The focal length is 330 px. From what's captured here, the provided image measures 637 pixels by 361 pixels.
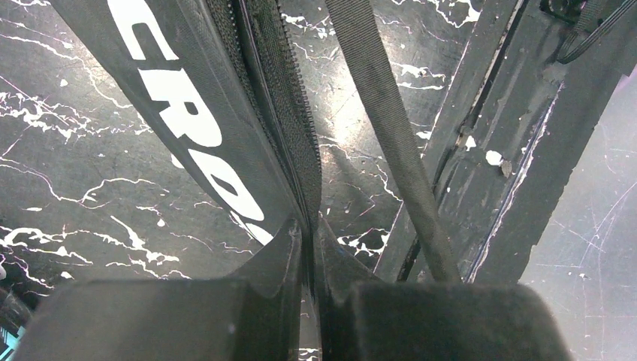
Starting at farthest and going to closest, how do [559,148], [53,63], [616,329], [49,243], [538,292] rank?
[616,329] > [538,292] > [559,148] > [49,243] > [53,63]

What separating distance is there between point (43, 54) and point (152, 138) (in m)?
0.09

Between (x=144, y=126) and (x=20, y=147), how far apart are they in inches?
3.61

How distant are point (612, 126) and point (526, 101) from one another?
0.10 m

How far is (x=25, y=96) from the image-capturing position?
0.24 metres

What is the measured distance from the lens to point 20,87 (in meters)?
0.23

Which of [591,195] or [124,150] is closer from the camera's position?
[124,150]

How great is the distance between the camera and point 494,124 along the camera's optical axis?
0.30m

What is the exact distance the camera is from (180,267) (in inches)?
11.12

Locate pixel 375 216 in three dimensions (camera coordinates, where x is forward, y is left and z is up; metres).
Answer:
(0.298, -0.058, -0.030)

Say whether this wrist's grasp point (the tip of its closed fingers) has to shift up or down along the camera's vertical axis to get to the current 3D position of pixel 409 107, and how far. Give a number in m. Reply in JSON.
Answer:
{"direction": "up", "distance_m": 0.083}

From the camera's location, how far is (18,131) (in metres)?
0.24

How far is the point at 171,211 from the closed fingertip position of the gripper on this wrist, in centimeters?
16.7

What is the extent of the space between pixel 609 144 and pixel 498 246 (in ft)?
0.48

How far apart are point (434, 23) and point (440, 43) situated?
1.6 cm

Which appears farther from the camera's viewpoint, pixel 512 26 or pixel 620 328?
pixel 620 328

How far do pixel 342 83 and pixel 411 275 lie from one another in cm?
19.5

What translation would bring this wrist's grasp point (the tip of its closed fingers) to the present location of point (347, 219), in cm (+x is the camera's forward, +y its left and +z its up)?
(14.5, -3.4, -1.4)

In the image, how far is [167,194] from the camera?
0.876 feet

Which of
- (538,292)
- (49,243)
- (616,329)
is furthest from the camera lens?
(616,329)

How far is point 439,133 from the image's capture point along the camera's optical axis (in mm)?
292

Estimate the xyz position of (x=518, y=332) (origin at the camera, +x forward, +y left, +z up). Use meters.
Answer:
(0.030, -0.019, -0.014)

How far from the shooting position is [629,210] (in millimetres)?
339

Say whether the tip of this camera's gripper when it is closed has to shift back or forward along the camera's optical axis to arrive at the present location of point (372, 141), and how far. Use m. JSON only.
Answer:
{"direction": "forward", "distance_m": 0.132}

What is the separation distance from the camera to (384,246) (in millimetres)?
307

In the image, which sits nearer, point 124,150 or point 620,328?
point 124,150

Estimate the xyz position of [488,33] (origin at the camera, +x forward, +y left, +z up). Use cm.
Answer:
(27.7, -15.1, 12.9)
